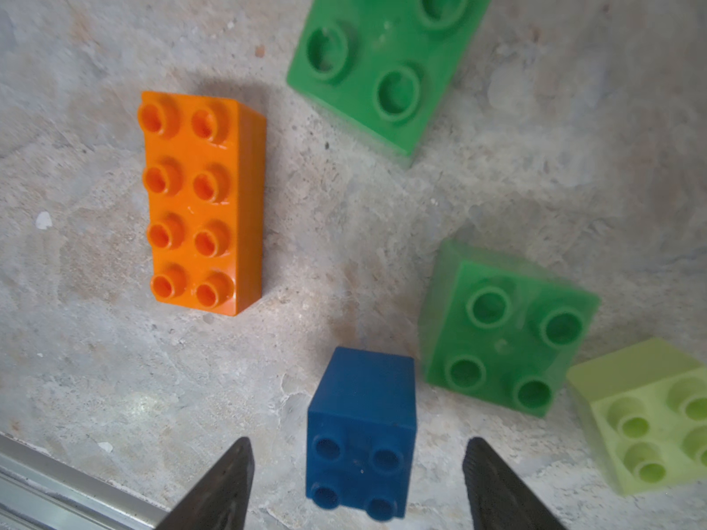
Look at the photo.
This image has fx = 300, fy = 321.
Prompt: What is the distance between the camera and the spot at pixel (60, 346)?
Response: 0.147 metres or so.

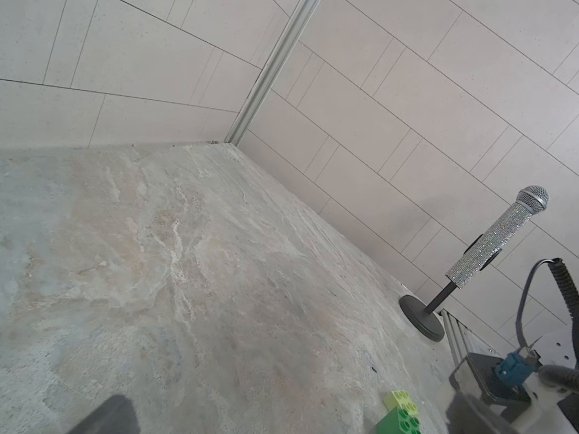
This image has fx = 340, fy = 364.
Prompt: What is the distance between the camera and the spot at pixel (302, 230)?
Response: 0.717 metres or so.

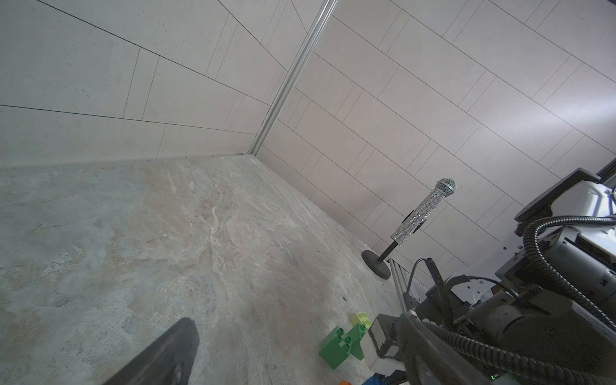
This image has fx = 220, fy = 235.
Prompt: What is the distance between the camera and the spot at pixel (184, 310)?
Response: 0.274 metres or so.

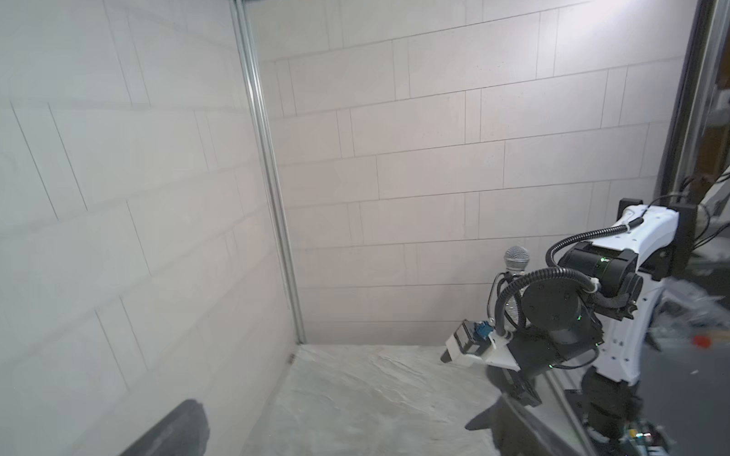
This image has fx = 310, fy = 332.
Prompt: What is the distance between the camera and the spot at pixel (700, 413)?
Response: 0.667 metres or so.

